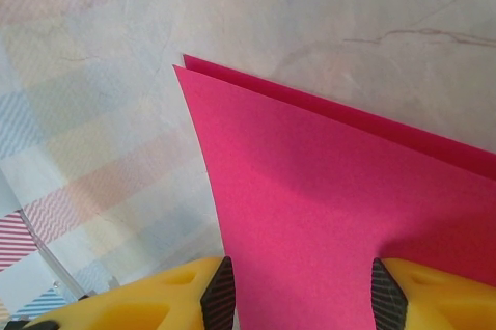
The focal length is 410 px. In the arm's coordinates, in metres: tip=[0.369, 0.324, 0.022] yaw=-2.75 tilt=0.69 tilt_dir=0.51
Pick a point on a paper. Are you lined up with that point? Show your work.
Paper: at (325, 185)
Going straight down, the gripper lands at: (331, 250)
Error right in the image ≈ -0.002 m
Error up in the image ≈ 0.019 m
Image right, in the arm's axes = (cos(yaw), sin(yaw)) = (cos(-2.75), sin(-2.75)) = (-0.924, -0.382)
Image up, in the arm's axes = (-sin(yaw), cos(yaw)) = (0.382, -0.924)
Move = error right × image right + error up × image up = -0.002 × (-0.924, -0.382) + 0.019 × (0.382, -0.924) = (0.009, -0.017) m
Goal = tip + move = (0.369, 0.324) + (0.009, -0.017) = (0.378, 0.307) m
Distance to move = √(0.009² + (-0.017)²) = 0.019 m
Lined up (within 0.02 m)? 0.019 < 0.02, so yes
